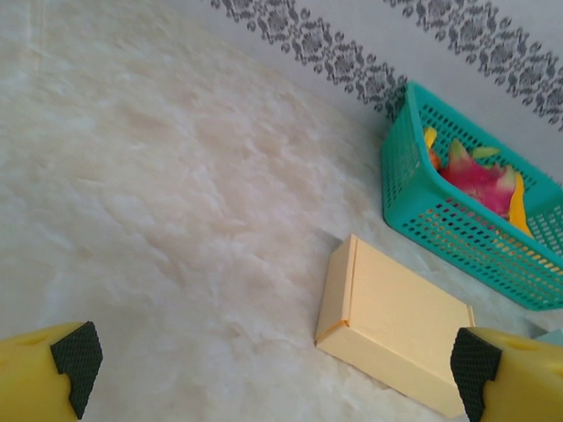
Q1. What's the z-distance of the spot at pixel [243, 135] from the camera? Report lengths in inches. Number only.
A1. 16.9

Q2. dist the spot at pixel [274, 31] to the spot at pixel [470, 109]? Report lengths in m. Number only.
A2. 0.334

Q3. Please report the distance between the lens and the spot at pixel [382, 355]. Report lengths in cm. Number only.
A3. 28.7

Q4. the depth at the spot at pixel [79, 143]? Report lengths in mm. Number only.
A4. 301

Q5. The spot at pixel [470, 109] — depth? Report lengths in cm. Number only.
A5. 58.0

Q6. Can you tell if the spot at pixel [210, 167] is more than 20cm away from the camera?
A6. yep

